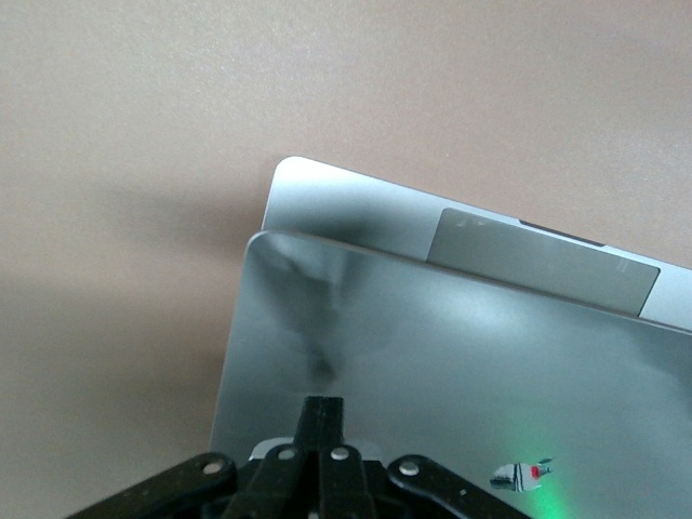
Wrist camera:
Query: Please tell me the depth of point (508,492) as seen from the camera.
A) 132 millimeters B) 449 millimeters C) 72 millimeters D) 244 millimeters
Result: D) 244 millimeters
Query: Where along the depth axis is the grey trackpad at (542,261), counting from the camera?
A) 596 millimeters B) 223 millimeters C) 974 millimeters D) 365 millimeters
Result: B) 223 millimeters
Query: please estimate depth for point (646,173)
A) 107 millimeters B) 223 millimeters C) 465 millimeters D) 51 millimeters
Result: B) 223 millimeters
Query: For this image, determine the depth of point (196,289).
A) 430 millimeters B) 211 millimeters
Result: B) 211 millimeters
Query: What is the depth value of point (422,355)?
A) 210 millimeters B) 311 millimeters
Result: A) 210 millimeters
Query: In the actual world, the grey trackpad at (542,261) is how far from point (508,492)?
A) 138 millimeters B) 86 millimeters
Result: A) 138 millimeters
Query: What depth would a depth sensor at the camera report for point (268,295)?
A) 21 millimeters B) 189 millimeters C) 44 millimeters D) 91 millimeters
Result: B) 189 millimeters
